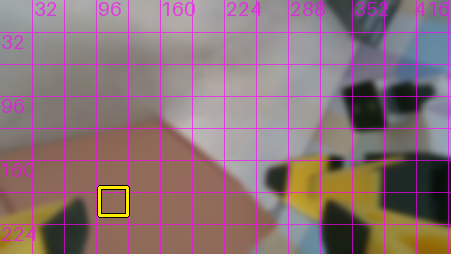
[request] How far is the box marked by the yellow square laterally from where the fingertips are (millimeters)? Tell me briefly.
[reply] Approximately 55mm left.
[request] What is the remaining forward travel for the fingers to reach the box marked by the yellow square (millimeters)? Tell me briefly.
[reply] About 73mm.
